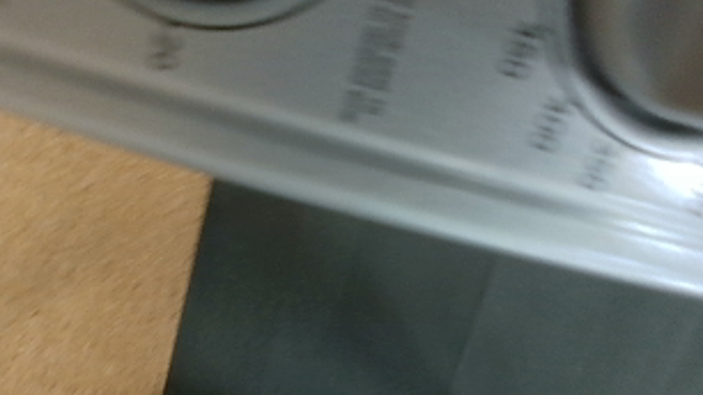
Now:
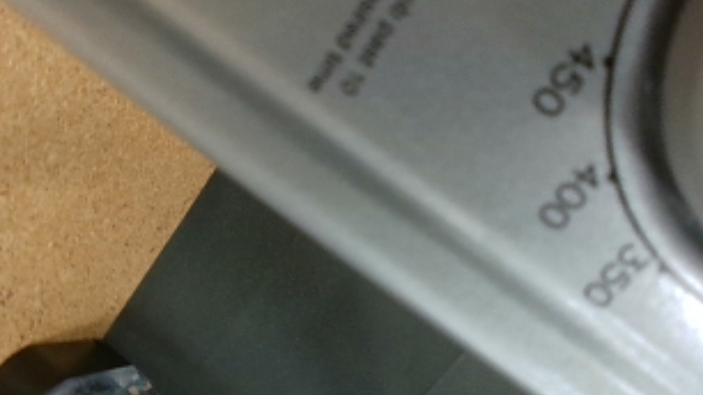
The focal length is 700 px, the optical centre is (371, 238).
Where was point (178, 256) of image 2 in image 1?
[196, 313]
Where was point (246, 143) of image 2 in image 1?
[315, 176]
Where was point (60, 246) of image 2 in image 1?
[96, 345]
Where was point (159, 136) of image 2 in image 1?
[147, 210]
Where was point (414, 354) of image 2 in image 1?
[442, 315]
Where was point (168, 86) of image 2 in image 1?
[246, 158]
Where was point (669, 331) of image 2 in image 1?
[650, 188]
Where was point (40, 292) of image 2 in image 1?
[92, 394]
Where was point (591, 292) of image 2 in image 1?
[585, 182]
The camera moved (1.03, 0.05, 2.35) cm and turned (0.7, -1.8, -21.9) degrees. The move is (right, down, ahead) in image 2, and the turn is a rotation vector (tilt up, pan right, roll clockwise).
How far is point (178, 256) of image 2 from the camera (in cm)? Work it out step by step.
Same point in image 1: (196, 313)
Lens distortion: small
Corrected for the turn = (196, 313) rotated by (-0.7, 1.8, 21.9) degrees = (202, 255)
Shift in x = 202 − 178 = 24 px
Pixels from centre = 202 − 371 = -169 px
Depth = (focal length × move right − pixels from centre × move ahead) ÷ shift = (700 × 1.03 − (-169) × 2.35) ÷ 24 = (721 − (-397.15)) ÷ 24 = 1118.15 ÷ 24 = 46.6 cm
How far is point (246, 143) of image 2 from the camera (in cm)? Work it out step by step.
Same point in image 1: (315, 176)
Lens distortion: small
Corrected for the turn = (315, 176) rotated by (-0.7, 1.8, 21.9) degrees = (362, 172)
Shift in x = 362 − 246 = 116 px
Pixels from centre = 362 − 371 = -9 px
Depth = (focal length × move right − pixels from centre × move ahead) ÷ shift = (700 × 1.03 − (-9) × 2.35) ÷ 116 = (721 − (-21.15)) ÷ 116 = 742.15 ÷ 116 = 6.4 cm
